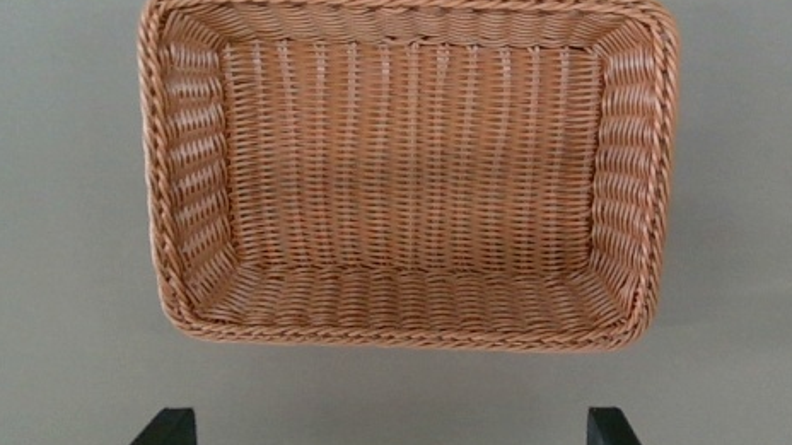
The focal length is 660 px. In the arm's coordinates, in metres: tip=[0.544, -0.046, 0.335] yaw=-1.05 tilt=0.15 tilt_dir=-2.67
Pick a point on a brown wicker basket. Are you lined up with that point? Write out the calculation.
Brown wicker basket: at (390, 164)
Spot straight below the gripper: (424, 149)
Offset right in the picture ≈ -0.026 m
Offset up in the picture ≈ -0.011 m
Picture right, in the arm's axes = (cos(yaw), sin(yaw)) = (cos(-1.05), sin(-1.05)) = (0.498, -0.867)
Picture up, in the arm's axes = (-sin(yaw), cos(yaw)) = (0.867, 0.498)
Move = offset right * picture right + offset up * picture up = -0.026 * (0.498, -0.867) + (-0.011) * (0.867, 0.498) = (-0.022, 0.017) m
Target = tip + move = (0.544, -0.046) + (-0.022, 0.017) = (0.522, -0.029) m
Length of the move = sqrt((-0.022)^2 + 0.017^2) = 0.028 m
Lined up (within 0.02 m)? 0.028 >= 0.02, so no
